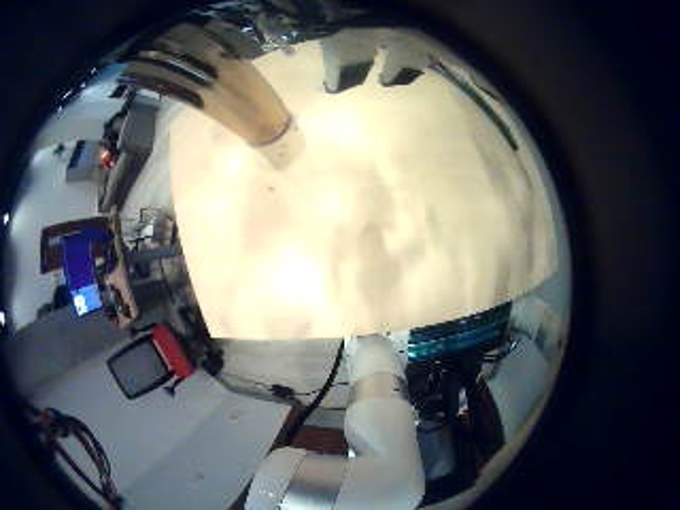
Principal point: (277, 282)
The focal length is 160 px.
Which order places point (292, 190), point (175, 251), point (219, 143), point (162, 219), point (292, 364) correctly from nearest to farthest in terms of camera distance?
point (292, 190) < point (219, 143) < point (175, 251) < point (292, 364) < point (162, 219)

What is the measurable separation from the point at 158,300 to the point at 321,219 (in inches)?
86.88

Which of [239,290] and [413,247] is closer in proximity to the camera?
[413,247]

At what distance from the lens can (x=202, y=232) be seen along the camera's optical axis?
35.9 cm

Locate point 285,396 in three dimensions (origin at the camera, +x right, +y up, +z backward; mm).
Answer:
(52, -1106, -1342)

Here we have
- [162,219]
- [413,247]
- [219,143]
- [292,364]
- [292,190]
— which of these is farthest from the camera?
[162,219]

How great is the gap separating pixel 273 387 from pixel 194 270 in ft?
4.747

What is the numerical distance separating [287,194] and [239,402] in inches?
74.12

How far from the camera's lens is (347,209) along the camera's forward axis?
0.749 feet

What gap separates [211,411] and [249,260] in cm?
172.9

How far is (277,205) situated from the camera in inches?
10.70

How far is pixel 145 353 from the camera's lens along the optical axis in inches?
42.08

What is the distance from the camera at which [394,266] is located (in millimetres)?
219

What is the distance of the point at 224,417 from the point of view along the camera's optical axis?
118.7 centimetres

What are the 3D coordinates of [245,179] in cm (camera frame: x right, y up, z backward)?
(-7.1, 20.9, -28.2)

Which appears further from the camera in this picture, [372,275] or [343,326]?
[343,326]

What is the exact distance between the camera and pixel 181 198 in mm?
365

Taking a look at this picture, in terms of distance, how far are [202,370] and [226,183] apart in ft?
6.726

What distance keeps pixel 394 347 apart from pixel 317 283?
0.209 m

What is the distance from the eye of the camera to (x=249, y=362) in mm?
1422

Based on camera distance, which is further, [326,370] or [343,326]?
[326,370]

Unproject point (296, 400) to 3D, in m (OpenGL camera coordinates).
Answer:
(0.157, -1.154, -1.330)

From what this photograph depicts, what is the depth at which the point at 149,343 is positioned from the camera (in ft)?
3.731
